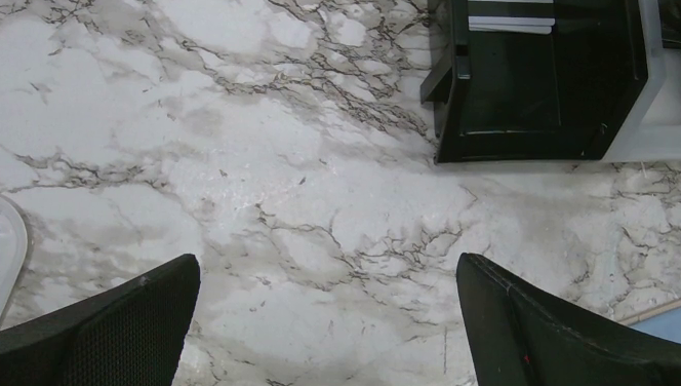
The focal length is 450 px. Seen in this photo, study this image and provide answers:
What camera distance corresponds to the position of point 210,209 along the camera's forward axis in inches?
12.14

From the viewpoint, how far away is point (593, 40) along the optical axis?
29.9cm

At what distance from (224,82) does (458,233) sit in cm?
20.1

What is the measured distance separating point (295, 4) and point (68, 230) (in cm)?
22.5

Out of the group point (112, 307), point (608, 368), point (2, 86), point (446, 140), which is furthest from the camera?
point (2, 86)

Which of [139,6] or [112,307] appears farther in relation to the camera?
[139,6]

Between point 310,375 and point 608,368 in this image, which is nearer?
point 608,368

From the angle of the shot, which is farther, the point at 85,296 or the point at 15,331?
the point at 85,296

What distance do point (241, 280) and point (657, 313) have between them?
306 mm

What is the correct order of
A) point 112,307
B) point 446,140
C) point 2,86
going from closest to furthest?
point 112,307
point 446,140
point 2,86

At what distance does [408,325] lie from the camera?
0.309 metres

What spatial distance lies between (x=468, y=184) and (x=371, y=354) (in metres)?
0.141

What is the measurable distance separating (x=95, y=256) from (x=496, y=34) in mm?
331

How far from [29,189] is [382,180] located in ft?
0.788

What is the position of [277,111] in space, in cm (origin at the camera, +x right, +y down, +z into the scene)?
(-4.5, -5.8, 32.2)

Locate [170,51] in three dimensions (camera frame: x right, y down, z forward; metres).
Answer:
(-0.121, -0.100, 0.321)

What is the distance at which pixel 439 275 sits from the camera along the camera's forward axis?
0.316 metres

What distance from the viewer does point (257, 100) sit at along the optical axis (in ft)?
1.055

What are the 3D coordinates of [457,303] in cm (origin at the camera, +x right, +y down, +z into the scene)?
(8.4, 7.9, 31.4)

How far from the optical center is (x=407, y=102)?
0.331m

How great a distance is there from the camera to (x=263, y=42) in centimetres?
32.8

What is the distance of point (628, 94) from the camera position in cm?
27.3

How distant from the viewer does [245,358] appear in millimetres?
297
